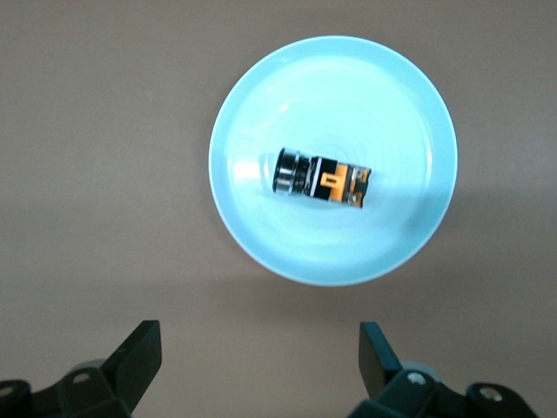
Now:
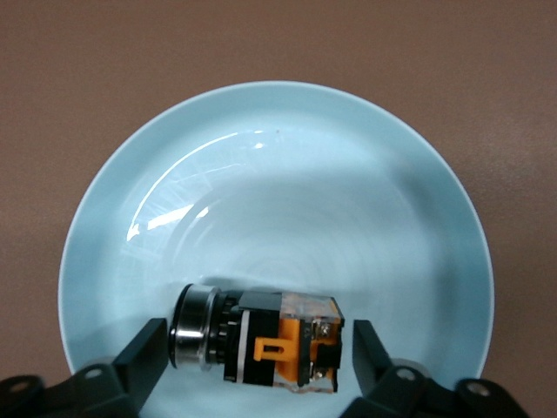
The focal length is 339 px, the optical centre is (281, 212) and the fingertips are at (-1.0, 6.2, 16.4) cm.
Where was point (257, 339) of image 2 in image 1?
[323, 173]
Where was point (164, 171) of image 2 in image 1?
[267, 90]
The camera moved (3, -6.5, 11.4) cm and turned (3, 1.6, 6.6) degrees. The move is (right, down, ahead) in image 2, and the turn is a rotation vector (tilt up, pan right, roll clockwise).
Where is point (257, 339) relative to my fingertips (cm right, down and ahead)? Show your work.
Match in image 1: (323, 173)
Lens distortion: small
With the camera's turn undone = (323, 173) rotated by (-3, -1.6, -6.6) degrees = (310, 187)
Disparity in y = 187 - 339 = -152 px
Pixels from centre = 187 - 212 = -25 px
Depth = (focal length × move down - pixels from centre × move ahead) / disparity = (339 × (-6.5) - (-25) × 11.4) / (-152) = (-2203.5 - (-285)) / (-152) = -1918.5 / (-152) = 12.6 cm
Right of the camera = (x - centre x) × depth / focal length = (257 - 281) × 12.6 / 339 = -0.9 cm
Down from the camera = (y - centre y) × depth / focal length = (339 - 212) × 12.6 / 339 = 4.7 cm
Offset = (right, down, depth) - fingertips = (-0.9, 4.7, 12.6) - (-1.0, 6.2, 16.4) = (0.1, -1.5, -3.8) cm
Between the fingers? no
